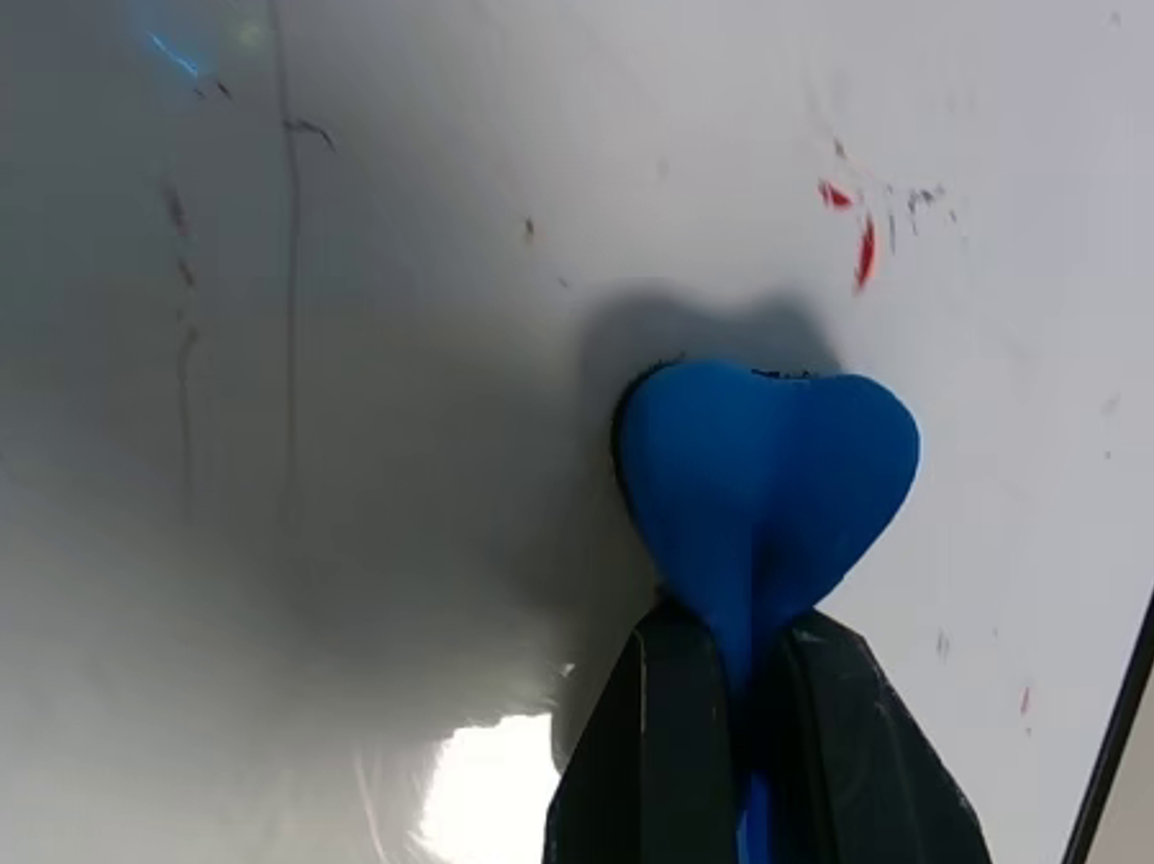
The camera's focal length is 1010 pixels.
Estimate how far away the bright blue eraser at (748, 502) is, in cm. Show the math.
Real size ≈ 3.4 cm
Edge pixels: (621, 402), (843, 576)
Size in pixels = √((843 − 621)² + (576 − 402)²) = 282 px
Depth = focal length × real size / size in pixels = 1010 × 3.4 / 282 = 12.2 cm
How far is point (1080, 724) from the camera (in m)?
0.17
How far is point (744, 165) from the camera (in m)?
0.12
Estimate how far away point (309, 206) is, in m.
0.11
